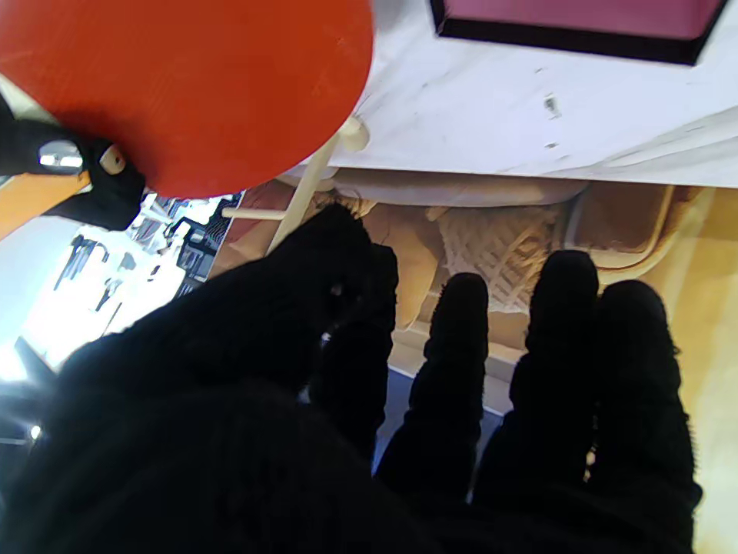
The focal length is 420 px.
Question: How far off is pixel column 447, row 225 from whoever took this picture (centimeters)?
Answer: 65.5 cm from the camera.

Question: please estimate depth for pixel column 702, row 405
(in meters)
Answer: It's 0.365 m away.

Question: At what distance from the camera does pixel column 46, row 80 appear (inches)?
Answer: 6.8 in.

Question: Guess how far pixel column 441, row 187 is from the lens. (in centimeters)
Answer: That's 66.6 cm.

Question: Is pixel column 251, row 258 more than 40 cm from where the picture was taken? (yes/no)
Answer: yes

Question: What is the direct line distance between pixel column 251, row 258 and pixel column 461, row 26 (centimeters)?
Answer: Around 76.8 cm.

